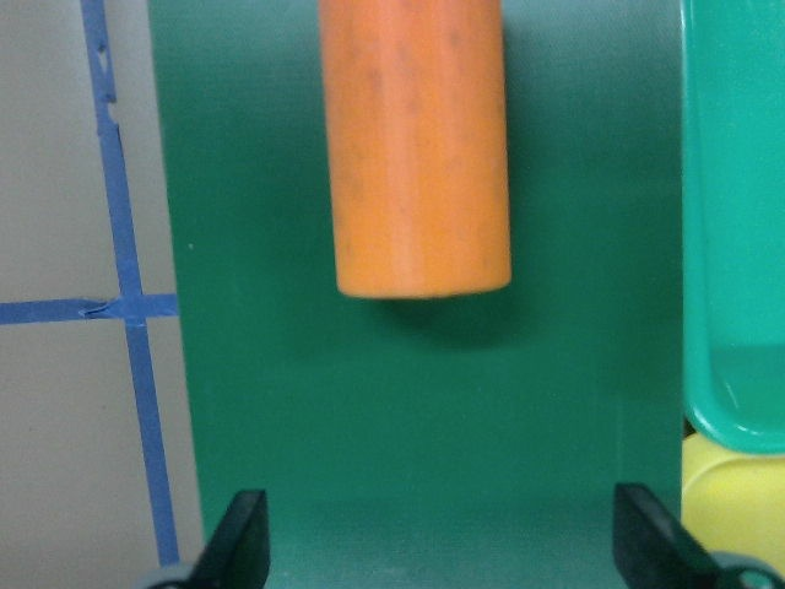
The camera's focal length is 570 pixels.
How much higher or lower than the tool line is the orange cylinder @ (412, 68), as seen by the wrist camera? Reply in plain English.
On the wrist cam picture, the orange cylinder is away from where the fingers aim, vertically, by 11 cm up.

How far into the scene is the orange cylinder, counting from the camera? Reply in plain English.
The photo places the orange cylinder at a depth of 12 cm.

